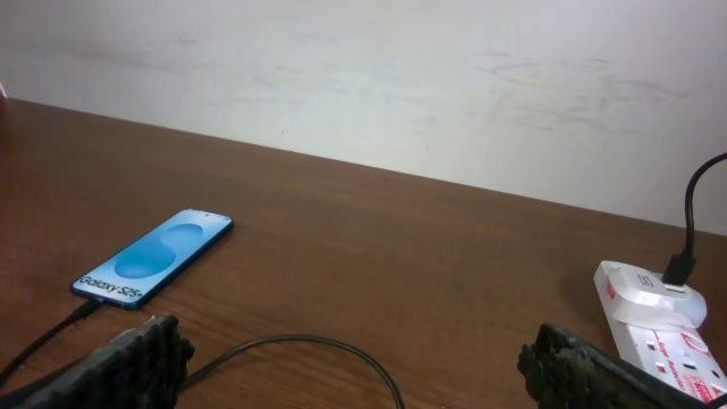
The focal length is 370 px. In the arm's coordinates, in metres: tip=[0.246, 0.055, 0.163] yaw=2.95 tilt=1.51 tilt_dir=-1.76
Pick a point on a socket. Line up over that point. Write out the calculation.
Socket: pixel (668, 355)
Spot straight below the gripper: below the image
Offset right in the image ≈ 0.256 m
Offset up in the image ≈ 0.137 m
Image right, in the arm's axes = (cos(yaw), sin(yaw)) = (cos(2.95), sin(2.95)) = (-0.982, 0.190)
Image up, in the arm's axes = (-sin(yaw), cos(yaw)) = (-0.190, -0.982)
Move = offset right × image right + offset up × image up = 0.256 × (-0.982, 0.190) + 0.137 × (-0.190, -0.982) = (-0.277, -0.086) m
New position = tip + move = (0.246, 0.055) + (-0.277, -0.086) = (-0.031, -0.031) m
Distance to move = √((-0.277)² + (-0.086)²) = 0.290 m
Lined up already (within 0.02 m)? 0.290 ≥ 0.02, so no
